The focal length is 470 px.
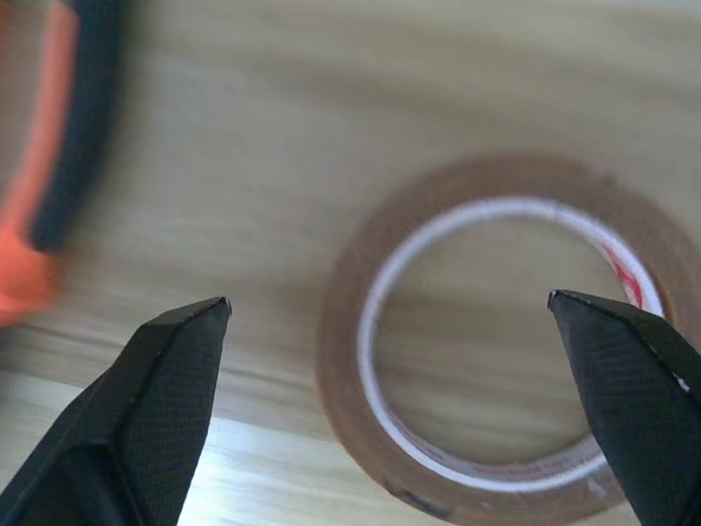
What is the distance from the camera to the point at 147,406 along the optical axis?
0.214 ft

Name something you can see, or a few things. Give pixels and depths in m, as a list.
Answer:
- tape (515, 355): 0.132 m

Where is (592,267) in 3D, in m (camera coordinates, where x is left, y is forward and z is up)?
(-0.069, 0.131, -0.001)

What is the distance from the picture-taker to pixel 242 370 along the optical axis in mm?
134

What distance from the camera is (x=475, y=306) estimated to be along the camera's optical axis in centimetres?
13.2

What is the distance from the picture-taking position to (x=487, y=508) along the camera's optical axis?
131 millimetres

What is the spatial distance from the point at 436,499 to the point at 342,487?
0.090 feet

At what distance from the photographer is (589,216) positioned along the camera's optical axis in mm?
131

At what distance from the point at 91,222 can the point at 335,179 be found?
7.0 cm

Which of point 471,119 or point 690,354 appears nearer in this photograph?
point 690,354

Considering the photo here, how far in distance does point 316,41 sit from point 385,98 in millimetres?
25

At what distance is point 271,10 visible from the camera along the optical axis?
0.13 metres

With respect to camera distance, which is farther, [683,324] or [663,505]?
[683,324]

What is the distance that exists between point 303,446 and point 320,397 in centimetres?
1.5

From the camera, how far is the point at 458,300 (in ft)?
0.43

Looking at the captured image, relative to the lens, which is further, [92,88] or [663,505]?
[92,88]

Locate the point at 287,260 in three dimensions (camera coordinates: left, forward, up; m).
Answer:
(0.018, 0.133, 0.001)

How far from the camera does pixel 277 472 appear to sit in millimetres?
135
